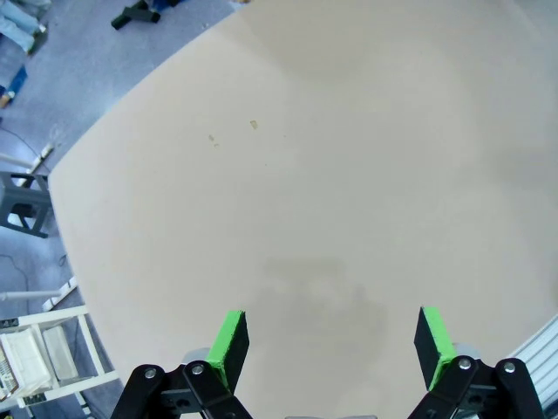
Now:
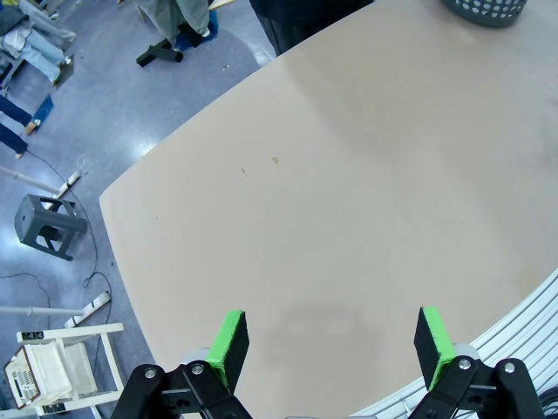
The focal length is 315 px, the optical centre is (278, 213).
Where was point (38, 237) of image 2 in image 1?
[11, 216]
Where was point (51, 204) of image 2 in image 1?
[24, 180]
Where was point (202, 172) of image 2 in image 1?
[162, 141]
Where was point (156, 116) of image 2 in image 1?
[131, 80]
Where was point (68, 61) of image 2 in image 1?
[43, 29]
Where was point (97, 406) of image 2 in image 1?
[80, 392]
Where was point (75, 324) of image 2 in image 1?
[53, 305]
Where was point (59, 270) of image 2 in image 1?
[35, 248]
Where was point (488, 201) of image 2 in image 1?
[528, 188]
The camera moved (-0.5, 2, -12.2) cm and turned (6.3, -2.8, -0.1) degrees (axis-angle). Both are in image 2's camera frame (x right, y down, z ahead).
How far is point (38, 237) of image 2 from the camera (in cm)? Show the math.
Match in image 1: (11, 216)
Lens distortion: too large to triangulate
Estimated depth ≈ 181.5 cm
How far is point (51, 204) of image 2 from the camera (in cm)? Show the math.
Match in image 1: (24, 180)
Lens distortion: too large to triangulate
Estimated depth ≈ 175.1 cm
